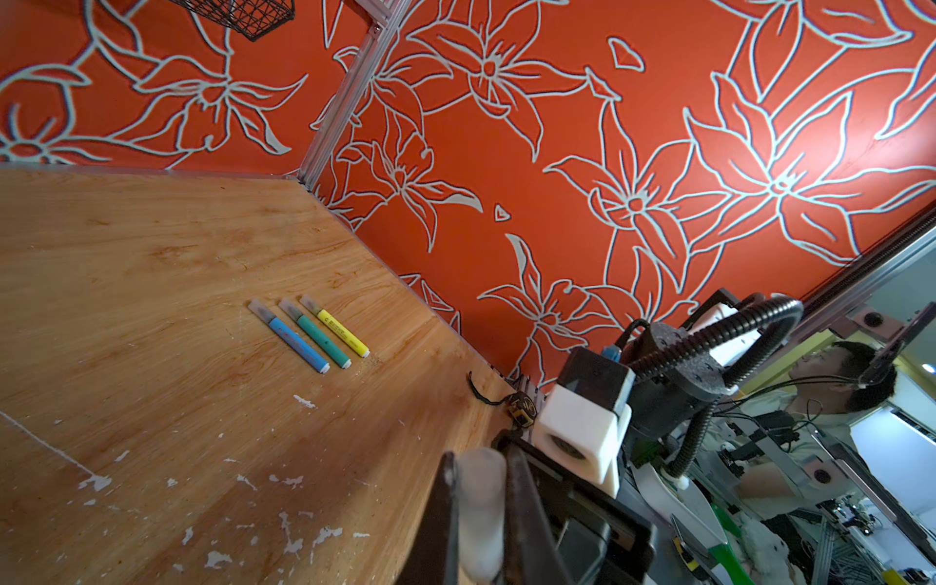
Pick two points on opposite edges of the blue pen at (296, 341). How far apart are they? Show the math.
Actual size ≈ 13.9 cm
Edge pixels: (251, 301), (327, 370)
Apparent size = √((327 − 251)² + (370 − 301)²) = 103 px
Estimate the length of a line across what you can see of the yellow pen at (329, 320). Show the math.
Actual size ≈ 13.7 cm
Edge pixels: (302, 296), (367, 355)
Apparent size = √((367 − 302)² + (355 − 296)²) = 88 px
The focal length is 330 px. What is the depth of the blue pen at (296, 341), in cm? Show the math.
Distance = focal length × actual size ÷ apparent size = 330 × 13.9 ÷ 103 = 44.5 cm
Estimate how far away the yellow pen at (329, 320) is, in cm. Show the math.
Distance = focal length × actual size ÷ apparent size = 330 × 13.7 ÷ 88 = 51.4 cm
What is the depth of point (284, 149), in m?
0.733
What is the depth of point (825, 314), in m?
0.622
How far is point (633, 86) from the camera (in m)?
0.634
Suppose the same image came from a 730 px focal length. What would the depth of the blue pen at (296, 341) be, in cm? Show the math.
Distance = focal length × actual size ÷ apparent size = 730 × 13.9 ÷ 103 = 98.5 cm
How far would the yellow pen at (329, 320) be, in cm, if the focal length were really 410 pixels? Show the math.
Distance = focal length × actual size ÷ apparent size = 410 × 13.7 ÷ 88 = 63.8 cm
